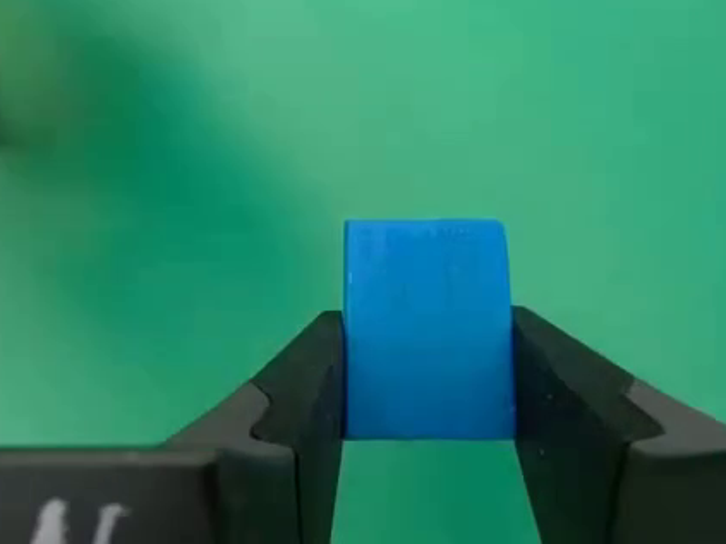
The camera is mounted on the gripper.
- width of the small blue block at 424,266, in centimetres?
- Roughly 2.8 cm.
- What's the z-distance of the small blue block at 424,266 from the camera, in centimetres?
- The depth is 9.5 cm.
